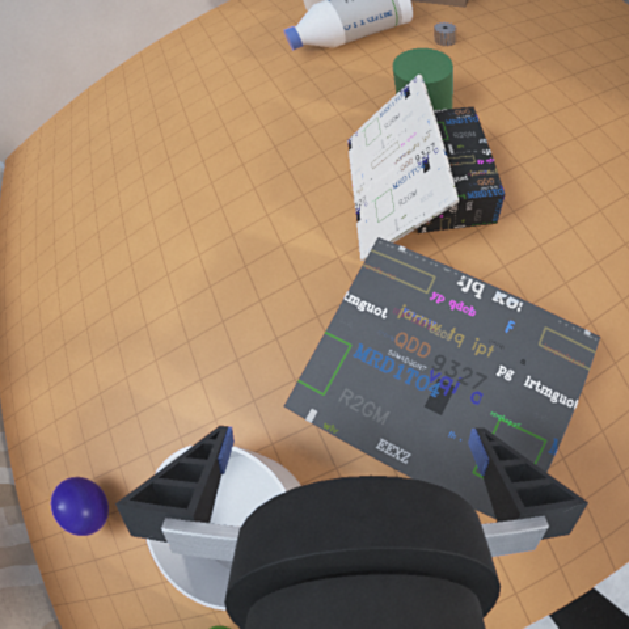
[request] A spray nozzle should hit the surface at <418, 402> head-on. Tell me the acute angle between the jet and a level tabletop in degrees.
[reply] Roughly 90 degrees.
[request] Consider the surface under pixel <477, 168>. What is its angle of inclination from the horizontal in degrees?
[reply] Roughly 0 degrees.
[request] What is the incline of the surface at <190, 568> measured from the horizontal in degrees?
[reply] Roughly 82 degrees.
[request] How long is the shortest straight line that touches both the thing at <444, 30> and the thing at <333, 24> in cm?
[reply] Roughly 3.3 centimetres.
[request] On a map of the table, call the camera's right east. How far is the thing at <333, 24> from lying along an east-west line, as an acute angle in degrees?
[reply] Roughly 21 degrees.
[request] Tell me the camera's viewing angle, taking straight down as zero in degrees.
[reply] Roughly 23 degrees.
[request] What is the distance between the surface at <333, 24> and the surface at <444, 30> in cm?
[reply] Roughly 13.1 centimetres.
